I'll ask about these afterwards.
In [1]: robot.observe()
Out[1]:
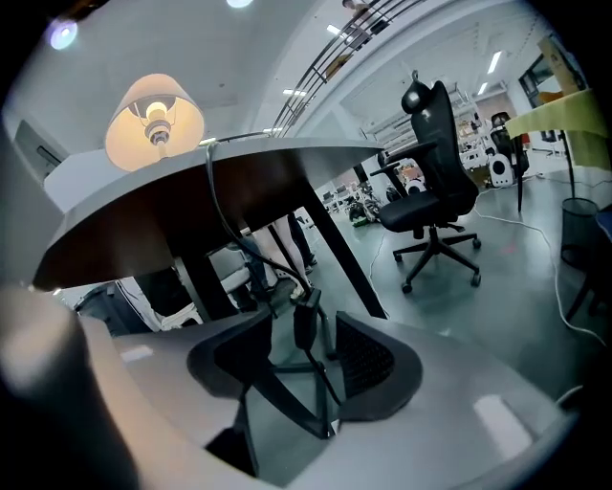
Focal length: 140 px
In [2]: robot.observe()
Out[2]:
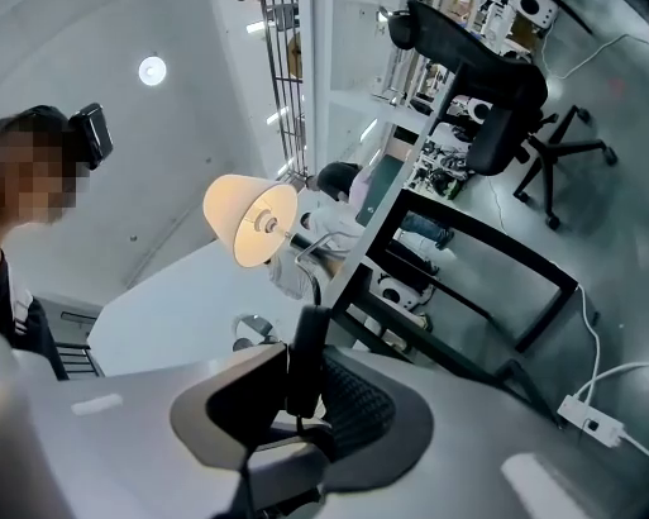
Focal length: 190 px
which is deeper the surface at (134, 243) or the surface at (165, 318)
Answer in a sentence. My answer is the surface at (134, 243).
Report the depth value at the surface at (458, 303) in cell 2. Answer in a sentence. It's 115 centimetres away.
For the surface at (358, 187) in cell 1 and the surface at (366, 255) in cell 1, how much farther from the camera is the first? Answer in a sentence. It's 524 centimetres farther away.
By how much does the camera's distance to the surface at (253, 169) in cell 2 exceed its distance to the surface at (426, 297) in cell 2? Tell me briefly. By about 407 centimetres.
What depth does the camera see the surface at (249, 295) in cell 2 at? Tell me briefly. Estimated at 225 centimetres.
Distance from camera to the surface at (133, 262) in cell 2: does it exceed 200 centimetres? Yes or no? yes
